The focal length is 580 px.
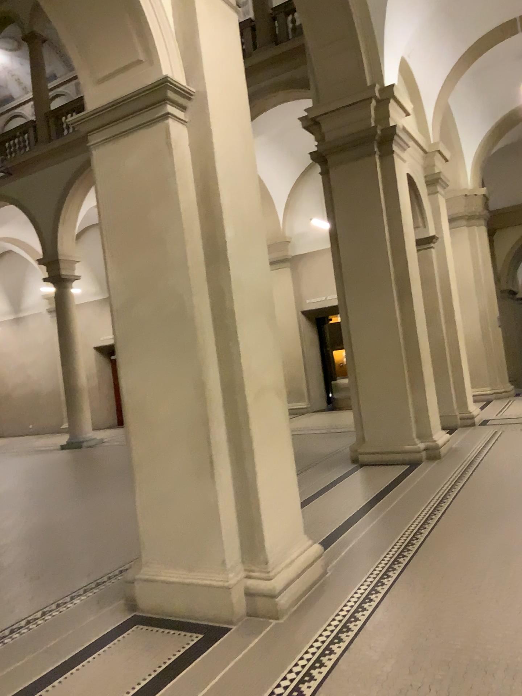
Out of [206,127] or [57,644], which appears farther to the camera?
[206,127]

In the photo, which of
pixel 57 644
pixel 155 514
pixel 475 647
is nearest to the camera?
pixel 475 647

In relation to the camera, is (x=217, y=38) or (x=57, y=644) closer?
(x=57, y=644)

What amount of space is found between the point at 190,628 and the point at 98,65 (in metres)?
3.48

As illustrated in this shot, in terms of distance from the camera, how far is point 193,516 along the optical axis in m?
3.53

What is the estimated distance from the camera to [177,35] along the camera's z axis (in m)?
3.63

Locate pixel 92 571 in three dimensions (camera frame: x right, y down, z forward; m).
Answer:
(-1.28, 1.76, 4.43)

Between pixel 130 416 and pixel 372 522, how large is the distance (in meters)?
2.25

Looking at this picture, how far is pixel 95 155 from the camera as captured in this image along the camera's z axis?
3.85 metres

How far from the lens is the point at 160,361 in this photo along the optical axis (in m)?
3.58

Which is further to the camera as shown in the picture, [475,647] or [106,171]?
[106,171]

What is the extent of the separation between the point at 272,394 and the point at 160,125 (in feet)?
5.98

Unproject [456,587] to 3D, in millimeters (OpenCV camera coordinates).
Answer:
(1144, 1433, 3367)

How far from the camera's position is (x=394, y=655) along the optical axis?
2727 millimetres

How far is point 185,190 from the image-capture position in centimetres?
356

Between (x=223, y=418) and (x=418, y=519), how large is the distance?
6.89 ft

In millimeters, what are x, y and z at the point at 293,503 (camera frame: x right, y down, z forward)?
(225, 1080, 3852)

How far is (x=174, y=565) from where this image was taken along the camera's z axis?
3590mm

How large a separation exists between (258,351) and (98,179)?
1.56 meters

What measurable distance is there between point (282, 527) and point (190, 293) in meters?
1.58

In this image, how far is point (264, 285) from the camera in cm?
386

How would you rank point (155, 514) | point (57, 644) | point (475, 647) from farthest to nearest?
point (155, 514) → point (57, 644) → point (475, 647)

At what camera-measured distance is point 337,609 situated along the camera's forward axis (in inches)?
128
